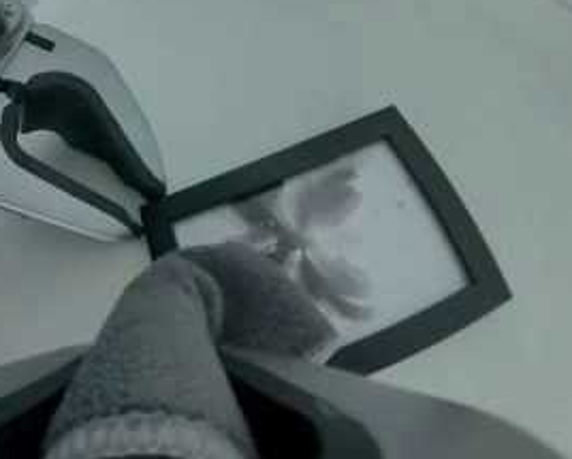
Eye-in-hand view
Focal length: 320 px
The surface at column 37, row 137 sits 18.9 cm from the camera.
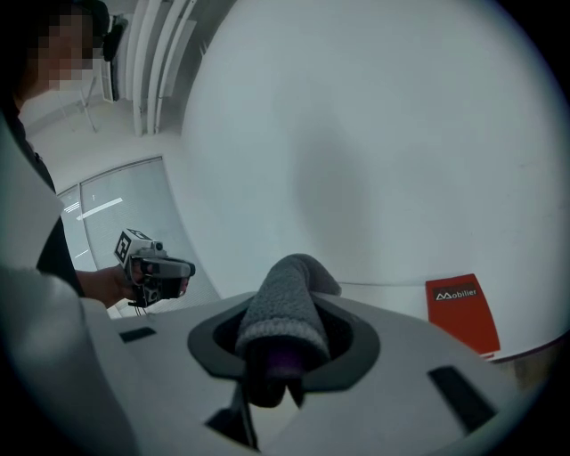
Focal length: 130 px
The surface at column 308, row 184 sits 47.9 cm from the camera.
